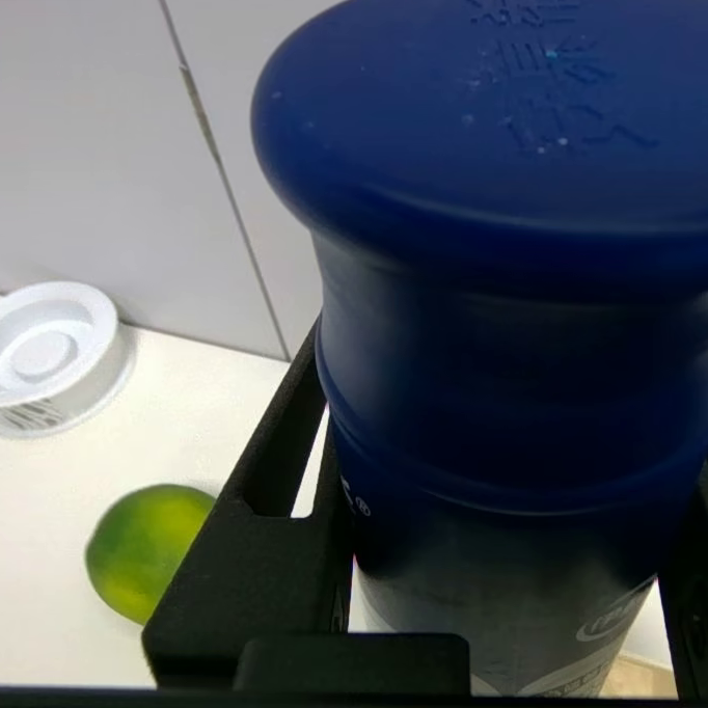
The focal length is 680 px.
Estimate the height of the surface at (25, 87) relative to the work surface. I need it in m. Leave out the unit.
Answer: 0.185
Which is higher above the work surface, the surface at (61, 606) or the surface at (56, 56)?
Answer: surface at (56, 56)
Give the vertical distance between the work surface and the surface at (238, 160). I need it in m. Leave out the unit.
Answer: 0.161
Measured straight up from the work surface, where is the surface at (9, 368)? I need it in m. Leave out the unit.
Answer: 0.016
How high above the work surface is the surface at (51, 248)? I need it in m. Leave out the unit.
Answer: 0.063
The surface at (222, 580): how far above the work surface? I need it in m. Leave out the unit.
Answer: 0.272
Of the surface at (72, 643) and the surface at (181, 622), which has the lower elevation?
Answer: surface at (72, 643)
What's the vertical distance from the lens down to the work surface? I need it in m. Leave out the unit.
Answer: 0.348
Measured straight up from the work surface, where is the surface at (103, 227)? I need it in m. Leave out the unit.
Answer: 0.093
